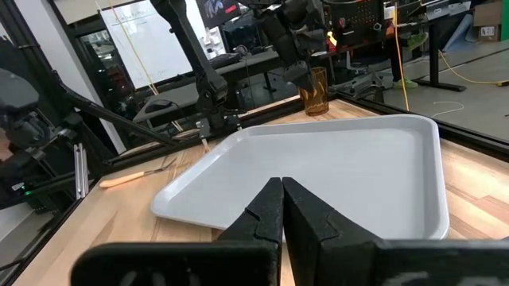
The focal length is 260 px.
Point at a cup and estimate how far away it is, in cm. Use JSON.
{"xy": [315, 100], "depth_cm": 69.5}
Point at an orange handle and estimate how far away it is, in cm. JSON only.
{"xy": [110, 183], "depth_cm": 63.5}
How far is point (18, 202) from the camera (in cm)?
70.6
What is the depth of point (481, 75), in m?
2.798
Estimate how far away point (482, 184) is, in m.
0.315
